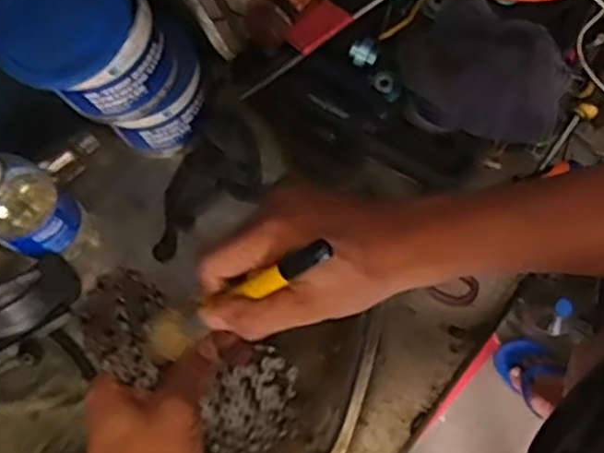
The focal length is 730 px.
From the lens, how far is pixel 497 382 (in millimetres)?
1454

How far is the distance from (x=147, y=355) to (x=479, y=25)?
1.175ft

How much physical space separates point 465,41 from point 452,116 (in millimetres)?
62

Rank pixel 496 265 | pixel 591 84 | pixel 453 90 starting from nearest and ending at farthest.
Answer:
pixel 496 265, pixel 453 90, pixel 591 84

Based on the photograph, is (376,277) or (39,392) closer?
(376,277)

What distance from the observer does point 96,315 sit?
478 millimetres

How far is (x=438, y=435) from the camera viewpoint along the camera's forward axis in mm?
1421

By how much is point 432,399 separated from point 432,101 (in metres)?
0.242

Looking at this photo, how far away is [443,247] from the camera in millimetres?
416

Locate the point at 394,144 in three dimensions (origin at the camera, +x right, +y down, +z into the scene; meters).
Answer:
(0.079, -0.070, 0.614)

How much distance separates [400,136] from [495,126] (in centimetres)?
8.2

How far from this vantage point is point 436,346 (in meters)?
0.607

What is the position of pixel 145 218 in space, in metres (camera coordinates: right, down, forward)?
(-0.145, -0.009, 0.717)

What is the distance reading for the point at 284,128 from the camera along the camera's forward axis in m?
0.652

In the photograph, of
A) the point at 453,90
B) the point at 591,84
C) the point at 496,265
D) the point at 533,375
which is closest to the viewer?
the point at 496,265

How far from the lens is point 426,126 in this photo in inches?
23.69

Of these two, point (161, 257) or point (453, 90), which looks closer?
point (453, 90)

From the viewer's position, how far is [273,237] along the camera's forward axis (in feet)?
1.384

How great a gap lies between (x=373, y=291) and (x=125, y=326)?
0.168 m

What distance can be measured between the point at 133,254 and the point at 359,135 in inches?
9.64

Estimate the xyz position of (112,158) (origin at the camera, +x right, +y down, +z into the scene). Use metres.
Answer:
(-0.176, -0.066, 0.714)

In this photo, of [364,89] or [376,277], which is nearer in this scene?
[376,277]

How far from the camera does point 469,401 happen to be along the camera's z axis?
4.729 ft
